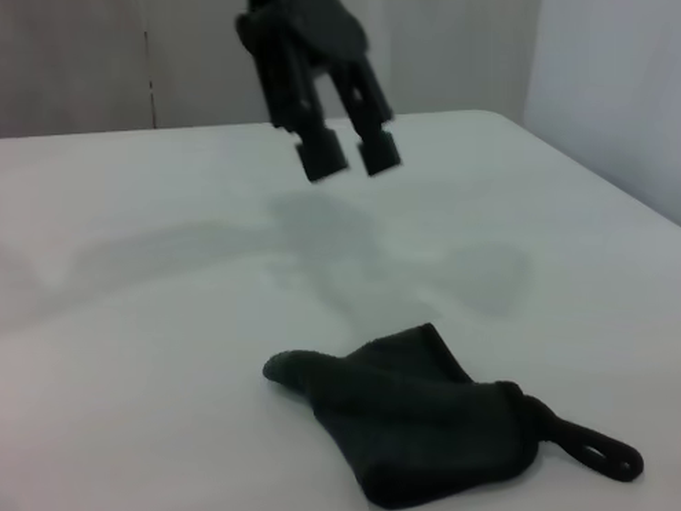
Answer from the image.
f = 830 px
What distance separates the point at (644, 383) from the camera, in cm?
Close to 45.8 centimetres.
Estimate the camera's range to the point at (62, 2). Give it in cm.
The camera is 174.4 centimetres from the point at (62, 2).
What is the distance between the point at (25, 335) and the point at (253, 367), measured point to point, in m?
Around 0.127 metres.
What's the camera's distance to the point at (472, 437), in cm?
39.0 centimetres.
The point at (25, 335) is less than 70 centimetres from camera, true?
Yes
